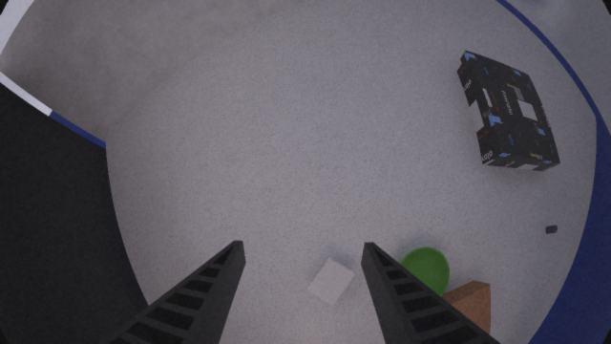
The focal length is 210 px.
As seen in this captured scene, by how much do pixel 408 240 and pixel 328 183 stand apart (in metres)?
0.156

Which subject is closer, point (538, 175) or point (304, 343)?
point (304, 343)

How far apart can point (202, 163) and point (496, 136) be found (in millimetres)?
542

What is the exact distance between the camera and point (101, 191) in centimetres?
38.5

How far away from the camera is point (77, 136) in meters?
0.353

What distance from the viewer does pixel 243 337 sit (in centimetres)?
26.8

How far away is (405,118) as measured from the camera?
1.163 ft

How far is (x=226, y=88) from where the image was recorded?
41.6cm

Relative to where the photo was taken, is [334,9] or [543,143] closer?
[543,143]

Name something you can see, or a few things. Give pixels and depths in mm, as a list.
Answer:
- bowl (429, 268): 272 mm
- block (330, 281): 259 mm
- box (507, 115): 272 mm

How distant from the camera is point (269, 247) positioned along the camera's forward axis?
31.2cm

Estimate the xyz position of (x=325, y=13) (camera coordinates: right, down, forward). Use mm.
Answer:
(54, -432, 471)

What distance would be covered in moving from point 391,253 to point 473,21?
2.655 feet

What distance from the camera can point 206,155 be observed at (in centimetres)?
37.1

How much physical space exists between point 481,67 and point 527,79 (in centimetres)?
19.0

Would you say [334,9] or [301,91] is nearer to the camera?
[301,91]

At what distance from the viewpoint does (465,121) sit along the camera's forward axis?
342 millimetres

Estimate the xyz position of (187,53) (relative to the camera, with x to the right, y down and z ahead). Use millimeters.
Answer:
(-311, -311, 444)
